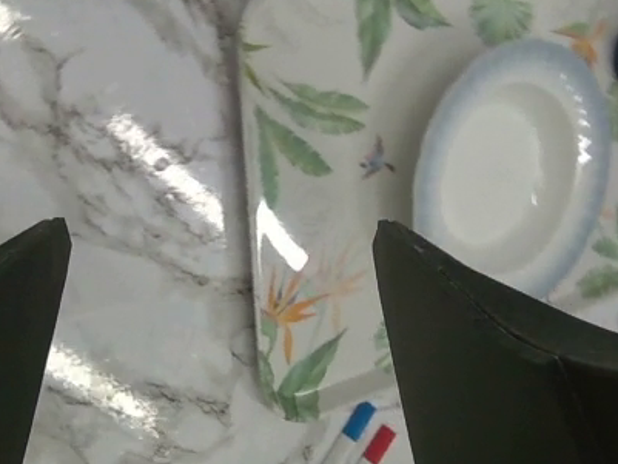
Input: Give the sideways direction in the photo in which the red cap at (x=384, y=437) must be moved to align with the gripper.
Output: left
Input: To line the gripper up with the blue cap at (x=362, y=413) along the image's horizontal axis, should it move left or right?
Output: right
